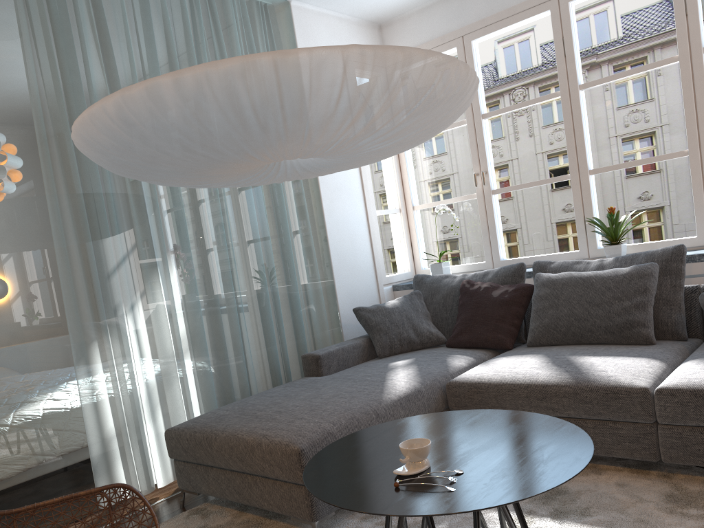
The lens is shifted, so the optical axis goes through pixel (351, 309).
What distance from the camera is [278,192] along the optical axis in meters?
3.82

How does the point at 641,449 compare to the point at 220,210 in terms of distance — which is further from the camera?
the point at 220,210

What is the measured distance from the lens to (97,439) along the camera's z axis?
2879 millimetres

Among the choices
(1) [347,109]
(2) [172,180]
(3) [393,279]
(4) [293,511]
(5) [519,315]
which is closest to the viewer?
(1) [347,109]

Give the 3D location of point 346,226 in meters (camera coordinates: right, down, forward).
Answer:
(-0.04, -0.59, 4.28)

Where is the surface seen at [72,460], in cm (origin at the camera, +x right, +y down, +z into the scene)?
(-128, 69, 279)

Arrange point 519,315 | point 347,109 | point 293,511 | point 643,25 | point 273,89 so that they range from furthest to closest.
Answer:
point 643,25 → point 519,315 → point 293,511 → point 347,109 → point 273,89

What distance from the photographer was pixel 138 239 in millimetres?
3093

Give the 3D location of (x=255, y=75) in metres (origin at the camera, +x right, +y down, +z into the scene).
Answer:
(-0.25, -0.61, 1.59)

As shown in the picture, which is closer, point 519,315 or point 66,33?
point 66,33

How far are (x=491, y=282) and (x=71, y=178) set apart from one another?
7.72ft

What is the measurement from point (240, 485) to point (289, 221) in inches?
72.3

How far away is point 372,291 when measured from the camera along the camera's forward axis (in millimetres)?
4460

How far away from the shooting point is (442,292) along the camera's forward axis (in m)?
3.93

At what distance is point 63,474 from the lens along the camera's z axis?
9.04 ft

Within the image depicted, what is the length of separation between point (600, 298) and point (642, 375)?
2.32 ft

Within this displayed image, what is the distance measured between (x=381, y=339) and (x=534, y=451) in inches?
81.3

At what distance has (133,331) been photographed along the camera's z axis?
3046 mm

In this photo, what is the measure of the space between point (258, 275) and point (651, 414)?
224cm

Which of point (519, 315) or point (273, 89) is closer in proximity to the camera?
point (273, 89)

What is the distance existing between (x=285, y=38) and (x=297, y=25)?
162 millimetres

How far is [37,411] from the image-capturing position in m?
2.69

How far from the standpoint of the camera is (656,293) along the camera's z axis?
3.07 meters
